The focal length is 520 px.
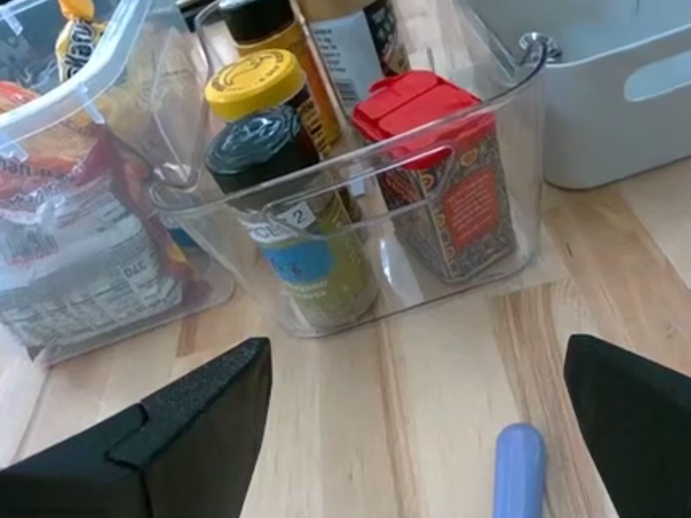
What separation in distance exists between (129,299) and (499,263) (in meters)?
0.202

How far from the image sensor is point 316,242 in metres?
0.214

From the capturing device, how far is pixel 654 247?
0.234 m

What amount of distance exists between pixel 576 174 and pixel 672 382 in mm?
207

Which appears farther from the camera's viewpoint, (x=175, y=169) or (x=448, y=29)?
(x=448, y=29)

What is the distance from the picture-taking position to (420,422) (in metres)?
0.220

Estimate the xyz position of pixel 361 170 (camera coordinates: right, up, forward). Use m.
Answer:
(0.006, 0.032, 0.189)

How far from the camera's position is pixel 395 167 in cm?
19.7

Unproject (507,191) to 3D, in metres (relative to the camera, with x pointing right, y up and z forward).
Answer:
(0.067, 0.028, 0.212)

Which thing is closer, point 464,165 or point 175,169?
point 464,165

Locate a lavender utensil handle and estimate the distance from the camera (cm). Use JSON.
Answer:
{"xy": [520, 470], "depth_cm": 18.5}

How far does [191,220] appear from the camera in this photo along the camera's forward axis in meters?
0.200

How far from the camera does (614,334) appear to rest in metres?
0.214

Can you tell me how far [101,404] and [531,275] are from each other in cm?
24.1

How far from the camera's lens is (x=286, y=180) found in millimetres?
189

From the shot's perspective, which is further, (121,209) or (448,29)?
(448,29)

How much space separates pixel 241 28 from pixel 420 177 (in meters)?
0.188

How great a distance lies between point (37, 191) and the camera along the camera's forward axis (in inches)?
9.51
